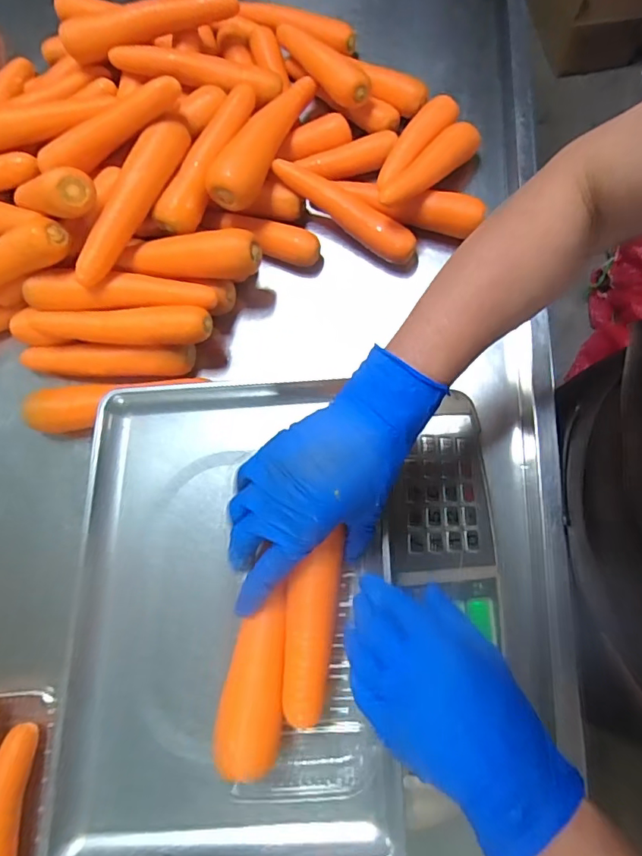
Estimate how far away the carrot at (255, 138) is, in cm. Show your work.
Edges: (305, 76), (230, 211)
Real size: about 18.0 cm
Size in pixels = sqrt((305 - 230)^2 + (211 - 76)^2) = 154 px
Focal length: about 510 px
Distance from the camera = focal length * real size / size in pixels = 510 * 18.0 / 154 = 59.6 cm
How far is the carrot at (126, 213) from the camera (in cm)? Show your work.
Edges: (179, 121), (77, 280)
Real size: about 20.1 cm
Size in pixels = sqrt((179 - 77)^2 + (280 - 121)^2) = 189 px
Distance from the camera = focal length * real size / size in pixels = 510 * 20.1 / 189 = 54.2 cm
